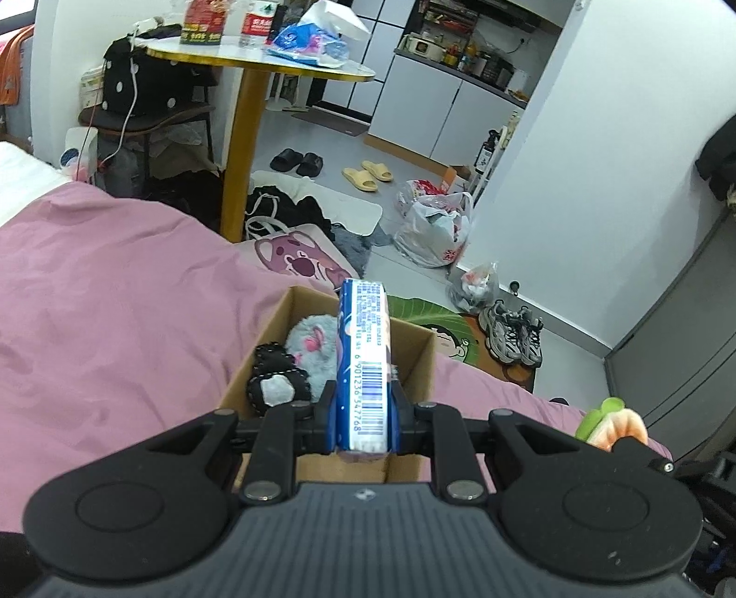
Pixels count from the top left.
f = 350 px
The camera's distance to the point at [397, 174] comes out to 2.02 m.
Of the point at [334, 96] and the point at [574, 388], the shallower in depth is the point at [574, 388].
Going straight from the point at [263, 152] to the point at [574, 388] covers 1.95 m.
The point at [263, 152] lies at roughly 1.78 m from the camera.
As the crow flies, the point at [334, 96] to the point at [498, 305] is 2.35 m.
The camera is separated from the point at [498, 305] by 1.19 m.
Between the point at [630, 125] and the point at [449, 219], the distance is 0.79 m.
